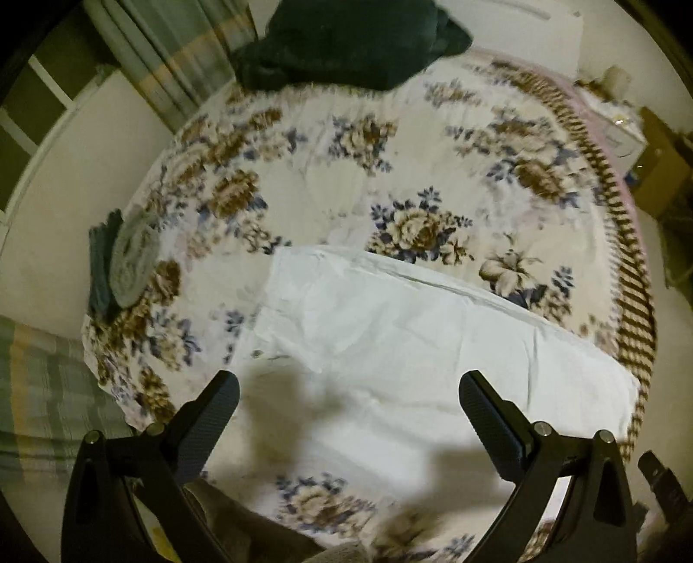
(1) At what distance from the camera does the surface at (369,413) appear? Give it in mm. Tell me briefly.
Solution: About 406 millimeters.
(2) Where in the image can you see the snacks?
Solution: I don't see any snacks in this image.
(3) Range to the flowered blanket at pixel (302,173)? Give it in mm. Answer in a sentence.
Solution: That's 588 millimeters.
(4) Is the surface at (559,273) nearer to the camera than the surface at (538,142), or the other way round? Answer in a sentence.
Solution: The surface at (559,273) is nearer the lens.
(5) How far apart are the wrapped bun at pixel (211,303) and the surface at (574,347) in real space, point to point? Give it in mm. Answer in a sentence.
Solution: I don't see any wrapped bun in this image.
